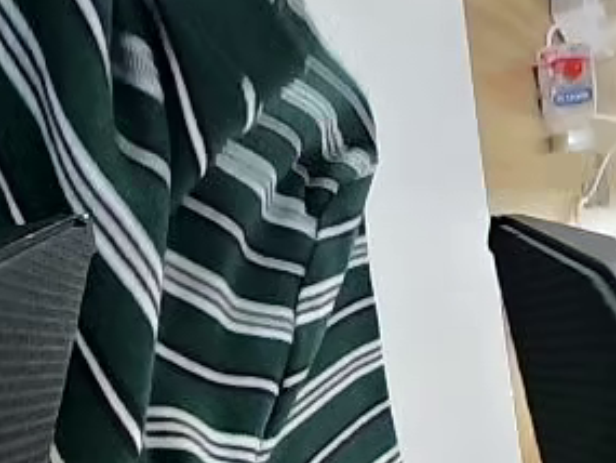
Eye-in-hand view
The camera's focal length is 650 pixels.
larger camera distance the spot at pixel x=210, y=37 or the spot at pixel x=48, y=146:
The spot at pixel x=210, y=37
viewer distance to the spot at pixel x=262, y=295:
0.185 meters
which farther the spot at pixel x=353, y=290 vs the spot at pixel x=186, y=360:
The spot at pixel x=353, y=290
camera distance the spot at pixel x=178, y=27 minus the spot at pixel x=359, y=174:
-0.075 meters
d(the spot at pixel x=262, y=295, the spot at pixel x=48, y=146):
0.076 meters
